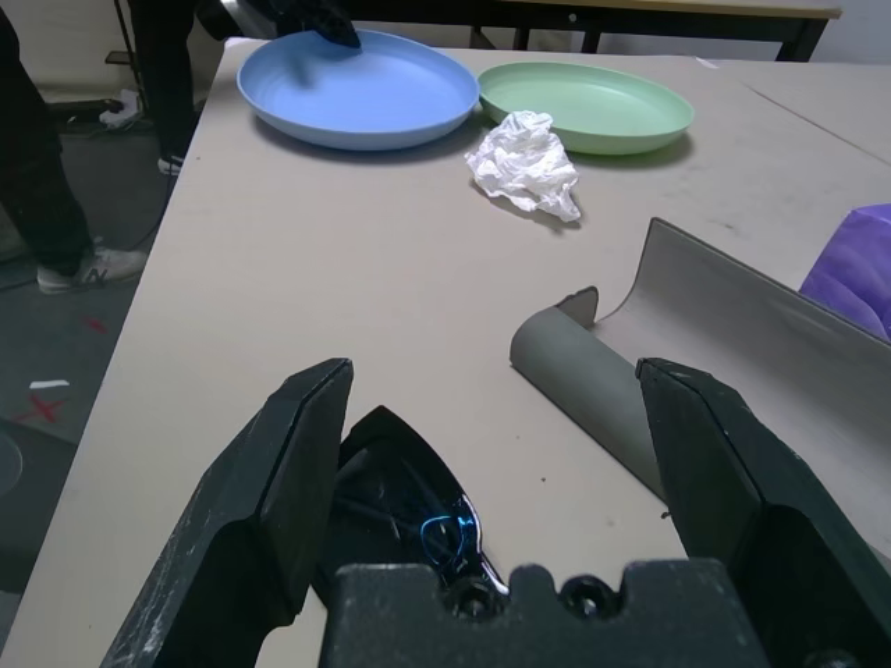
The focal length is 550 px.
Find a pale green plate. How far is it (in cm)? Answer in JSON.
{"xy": [607, 112], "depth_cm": 50.5}
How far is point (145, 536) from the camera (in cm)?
17.2
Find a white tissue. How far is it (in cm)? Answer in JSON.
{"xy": [521, 163], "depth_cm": 35.2}
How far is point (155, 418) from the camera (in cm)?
20.6
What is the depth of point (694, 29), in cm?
118.6
